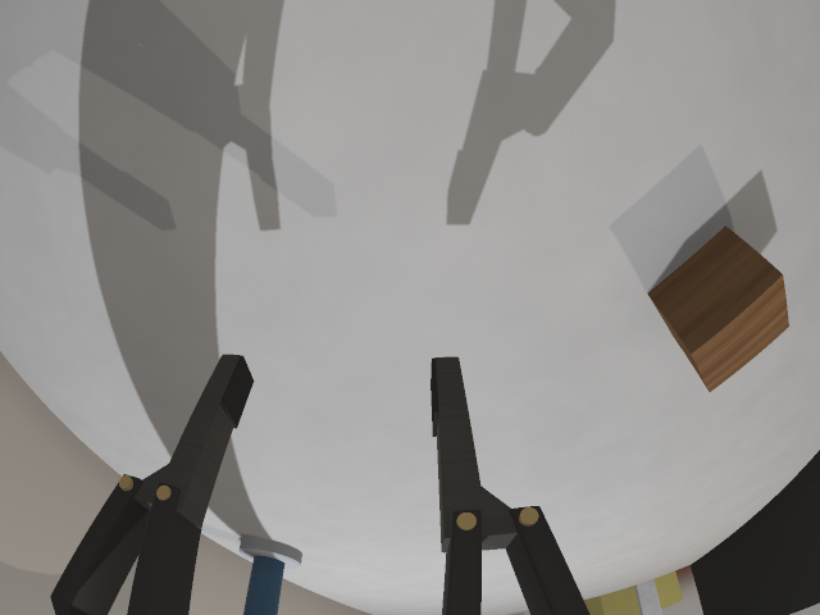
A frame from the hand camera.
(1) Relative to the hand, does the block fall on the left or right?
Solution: Right, as far as I can tell.
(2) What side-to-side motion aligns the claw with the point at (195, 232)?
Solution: Probably 0.074 m left.
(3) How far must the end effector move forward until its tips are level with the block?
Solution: About 0.016 m along the axis.
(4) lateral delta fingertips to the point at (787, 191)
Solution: Probably 0.237 m right.
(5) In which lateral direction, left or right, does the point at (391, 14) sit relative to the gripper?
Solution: Right, as far as I can tell.
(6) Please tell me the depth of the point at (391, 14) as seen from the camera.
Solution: Its depth is about 0.103 m.
